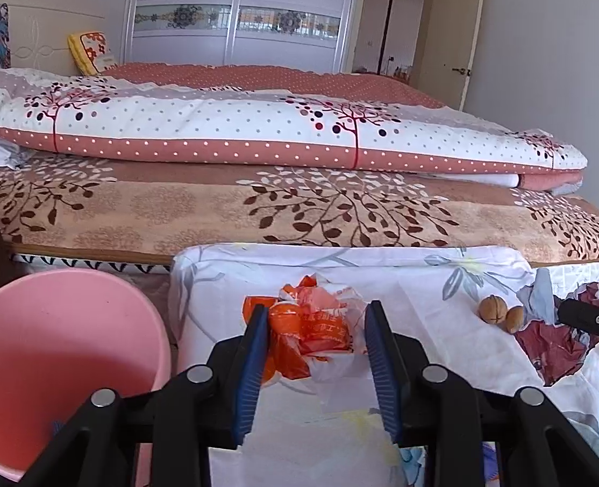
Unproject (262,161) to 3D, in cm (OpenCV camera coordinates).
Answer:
(-7.1, -15.5, 61.2)

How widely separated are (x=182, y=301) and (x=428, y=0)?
3.830 meters

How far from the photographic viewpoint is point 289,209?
1.649 feet

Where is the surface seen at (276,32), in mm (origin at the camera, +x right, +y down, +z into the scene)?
(-198, -1591, 2136)

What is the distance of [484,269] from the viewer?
42.8 cm

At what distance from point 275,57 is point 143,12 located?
1156 millimetres

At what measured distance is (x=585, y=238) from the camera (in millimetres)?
589

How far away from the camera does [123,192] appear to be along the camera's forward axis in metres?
0.476

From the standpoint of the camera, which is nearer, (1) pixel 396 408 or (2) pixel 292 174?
(1) pixel 396 408

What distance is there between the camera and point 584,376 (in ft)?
0.835

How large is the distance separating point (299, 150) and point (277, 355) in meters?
0.536

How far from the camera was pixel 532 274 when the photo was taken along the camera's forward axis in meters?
0.441

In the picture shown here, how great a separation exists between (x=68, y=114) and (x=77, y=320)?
435mm

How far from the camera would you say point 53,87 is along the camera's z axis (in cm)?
54.5

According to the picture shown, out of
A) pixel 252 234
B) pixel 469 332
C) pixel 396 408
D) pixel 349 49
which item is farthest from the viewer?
pixel 349 49

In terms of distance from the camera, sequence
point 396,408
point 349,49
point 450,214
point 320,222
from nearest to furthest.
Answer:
point 396,408, point 320,222, point 450,214, point 349,49

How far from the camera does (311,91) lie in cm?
132.7

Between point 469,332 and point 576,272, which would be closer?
point 469,332

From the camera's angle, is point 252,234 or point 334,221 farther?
point 334,221

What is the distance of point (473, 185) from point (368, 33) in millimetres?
3114

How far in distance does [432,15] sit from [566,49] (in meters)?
1.772

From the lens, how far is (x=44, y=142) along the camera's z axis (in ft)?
1.614

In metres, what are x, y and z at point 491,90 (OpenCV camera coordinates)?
(1.513, -1.203, 2.093)
